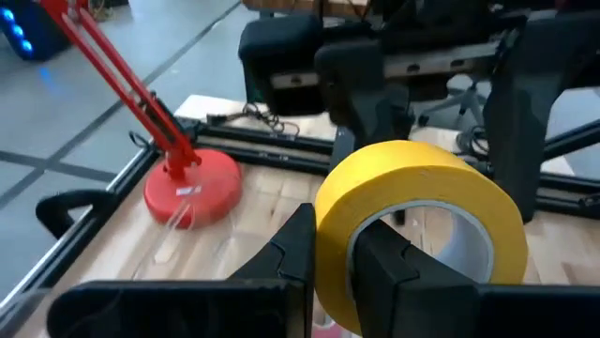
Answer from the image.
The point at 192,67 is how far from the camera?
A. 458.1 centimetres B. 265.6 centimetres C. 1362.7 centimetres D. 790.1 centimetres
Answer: B.
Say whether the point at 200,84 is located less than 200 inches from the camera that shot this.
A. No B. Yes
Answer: B.
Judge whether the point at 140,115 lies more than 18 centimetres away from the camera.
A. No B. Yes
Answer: B.
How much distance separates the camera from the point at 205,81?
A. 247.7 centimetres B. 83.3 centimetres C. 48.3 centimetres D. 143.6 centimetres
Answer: A.
